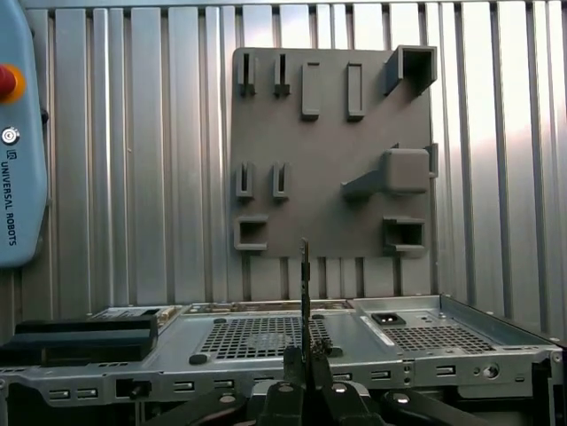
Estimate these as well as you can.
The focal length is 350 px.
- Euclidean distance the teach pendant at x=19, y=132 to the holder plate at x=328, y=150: 12in.
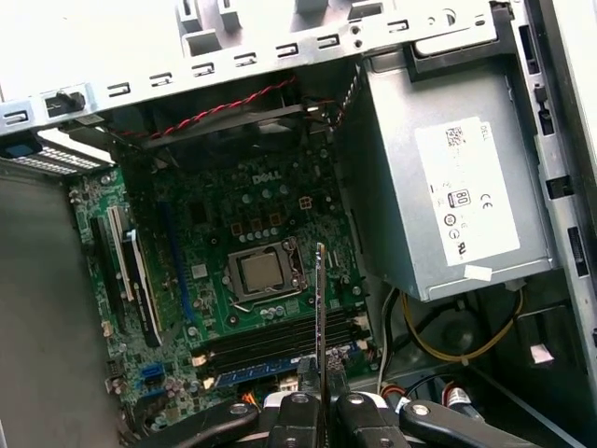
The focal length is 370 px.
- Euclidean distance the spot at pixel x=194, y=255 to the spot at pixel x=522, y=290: 11in.
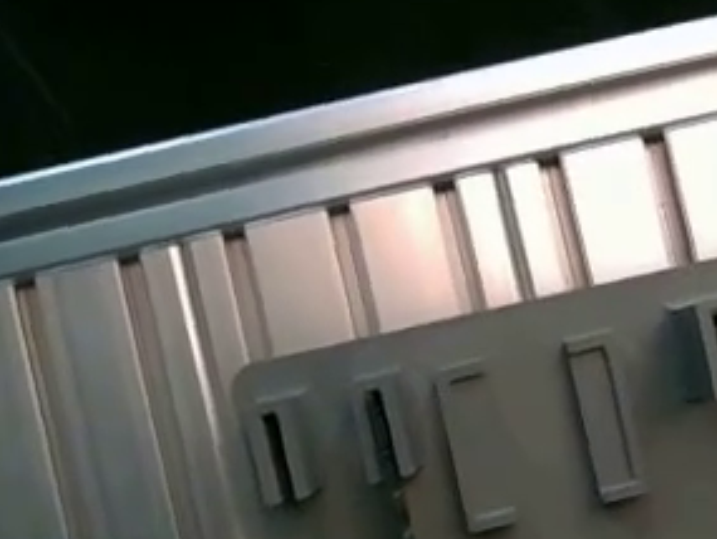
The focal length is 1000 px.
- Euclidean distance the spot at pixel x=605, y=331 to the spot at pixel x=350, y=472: 4in.
